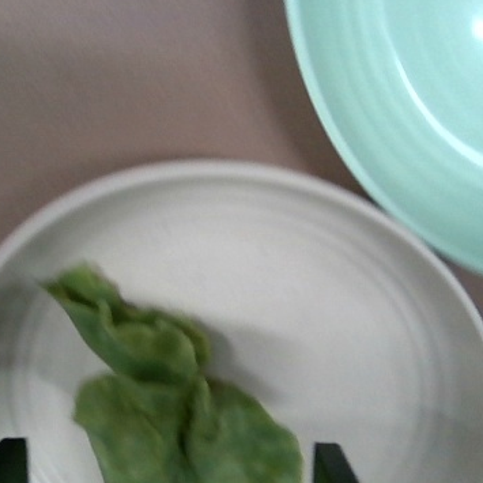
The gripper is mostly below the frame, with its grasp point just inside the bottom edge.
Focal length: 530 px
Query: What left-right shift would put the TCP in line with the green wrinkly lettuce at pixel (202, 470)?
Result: Just about 10 mm right.
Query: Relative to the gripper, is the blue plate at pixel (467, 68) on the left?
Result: No
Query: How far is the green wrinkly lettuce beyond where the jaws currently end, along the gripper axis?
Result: About 17 mm along the axis.
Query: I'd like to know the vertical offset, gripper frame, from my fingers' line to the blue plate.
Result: Should be 123 mm up.
